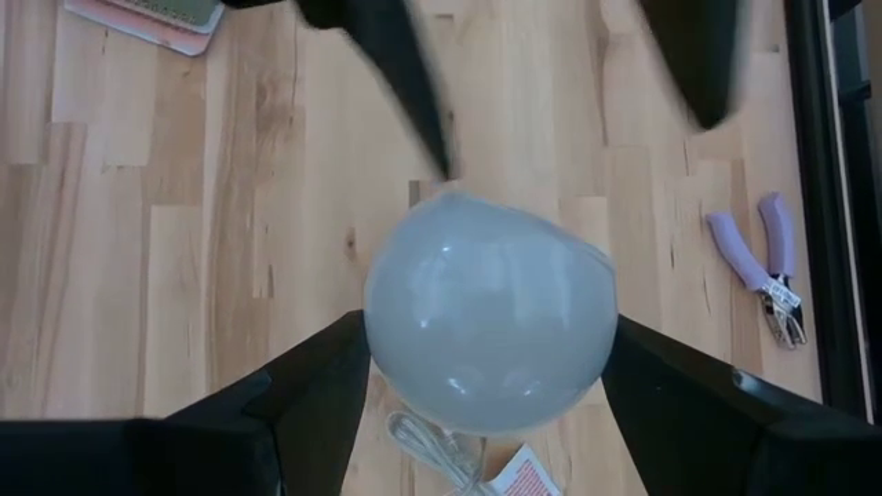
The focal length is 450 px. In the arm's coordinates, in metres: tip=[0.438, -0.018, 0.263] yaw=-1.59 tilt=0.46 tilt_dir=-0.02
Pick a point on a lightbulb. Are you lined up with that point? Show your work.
Lightbulb: at (489, 328)
Going straight down, the gripper lands at: (486, 324)
Gap right in the picture ≈ -0.001 m
Gap up in the picture ≈ 0.001 m
Picture right, in the arm's axes = (cos(yaw), sin(yaw)) = (cos(-1.59), sin(-1.59)) = (-0.019, -1.000)
Picture up, in the arm's axes = (-sin(yaw), cos(yaw)) = (1.000, -0.019)
Move = gap right × picture right + gap up × picture up = -0.001 × (-0.019, -1.000) + 0.001 × (1.000, -0.019) = (0.001, 0.001) m
Goal = tip + move = (0.438, -0.018) + (0.001, 0.001) = (0.439, -0.017) m
Distance to move = √(0.001² + 0.001²) = 0.001 m
Lined up (within 0.02 m)? 0.001 < 0.02, so yes
